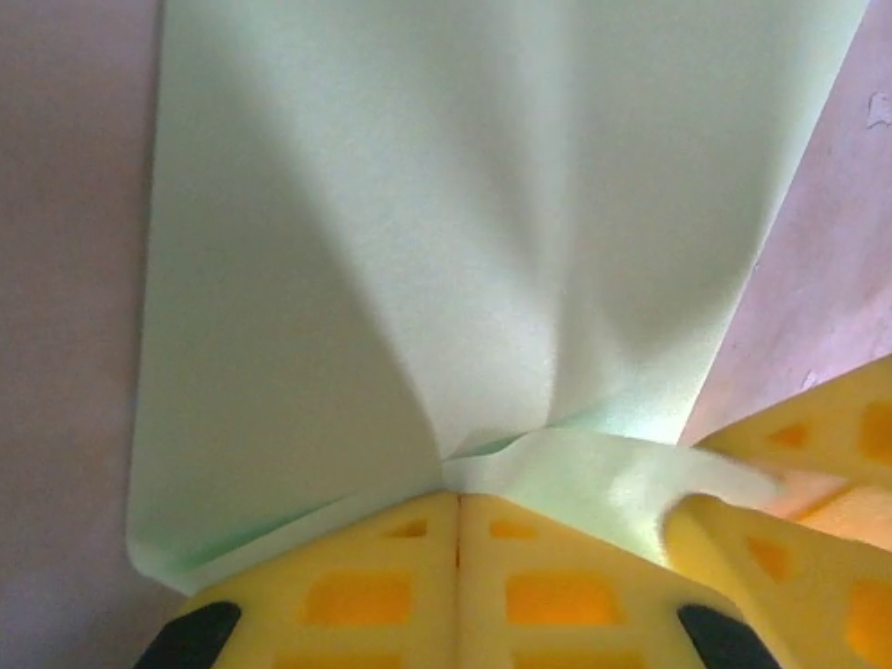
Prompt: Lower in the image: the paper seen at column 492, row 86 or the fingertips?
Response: The fingertips

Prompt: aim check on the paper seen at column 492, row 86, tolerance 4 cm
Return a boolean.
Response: False

